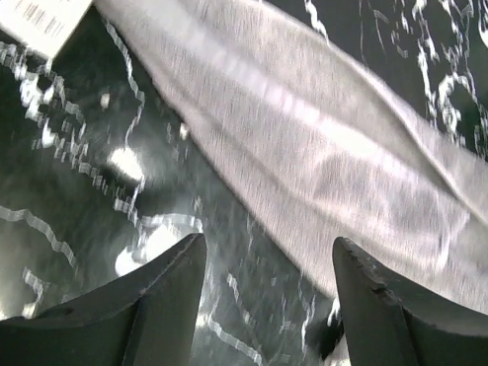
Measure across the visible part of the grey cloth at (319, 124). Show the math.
Real size ≈ 13.6 cm
Opposite edges: (255, 216), (361, 66)
Apparent size = sqrt((361 - 255)^2 + (216 - 66)^2) = 184 px
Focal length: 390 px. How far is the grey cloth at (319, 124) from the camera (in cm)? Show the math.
Distance = focal length * real size / apparent size = 390 * 13.6 / 184 = 28.8 cm
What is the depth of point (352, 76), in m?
0.289
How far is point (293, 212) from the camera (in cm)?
27.0
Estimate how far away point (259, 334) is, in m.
0.288
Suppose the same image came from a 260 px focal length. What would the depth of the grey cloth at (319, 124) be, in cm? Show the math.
Distance = focal length * real size / apparent size = 260 * 13.6 / 184 = 19.2 cm
